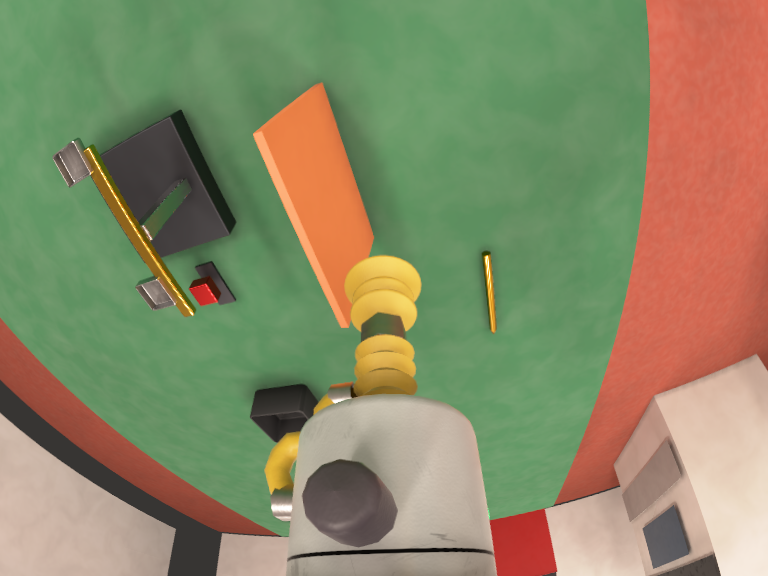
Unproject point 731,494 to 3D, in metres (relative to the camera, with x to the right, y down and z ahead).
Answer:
(2.236, 1.329, 1.482)

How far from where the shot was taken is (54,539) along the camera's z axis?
8.606 ft

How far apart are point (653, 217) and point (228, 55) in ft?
5.309

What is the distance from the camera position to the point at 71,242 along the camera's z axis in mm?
370

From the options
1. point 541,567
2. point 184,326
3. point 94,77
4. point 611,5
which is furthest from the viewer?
point 541,567

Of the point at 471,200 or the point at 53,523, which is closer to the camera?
the point at 471,200

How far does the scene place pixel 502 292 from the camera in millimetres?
440

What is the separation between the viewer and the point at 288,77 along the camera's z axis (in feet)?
0.918

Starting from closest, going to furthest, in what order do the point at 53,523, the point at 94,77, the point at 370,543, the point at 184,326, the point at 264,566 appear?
1. the point at 370,543
2. the point at 94,77
3. the point at 184,326
4. the point at 53,523
5. the point at 264,566

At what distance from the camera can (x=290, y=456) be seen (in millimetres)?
84

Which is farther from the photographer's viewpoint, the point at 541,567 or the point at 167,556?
the point at 167,556

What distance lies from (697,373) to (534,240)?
283.2 cm

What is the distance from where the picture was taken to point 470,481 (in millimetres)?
62

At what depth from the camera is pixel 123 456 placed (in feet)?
9.105

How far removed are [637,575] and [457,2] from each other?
203.82 inches

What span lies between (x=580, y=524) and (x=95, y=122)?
5.148 m

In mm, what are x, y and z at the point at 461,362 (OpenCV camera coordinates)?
(109, 104, 523)

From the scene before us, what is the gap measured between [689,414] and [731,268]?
1171mm

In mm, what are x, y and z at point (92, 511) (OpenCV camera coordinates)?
(-3799, 2913, 3374)

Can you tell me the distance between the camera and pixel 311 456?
0.217 feet

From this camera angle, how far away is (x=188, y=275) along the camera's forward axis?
412mm

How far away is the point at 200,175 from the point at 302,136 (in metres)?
0.130
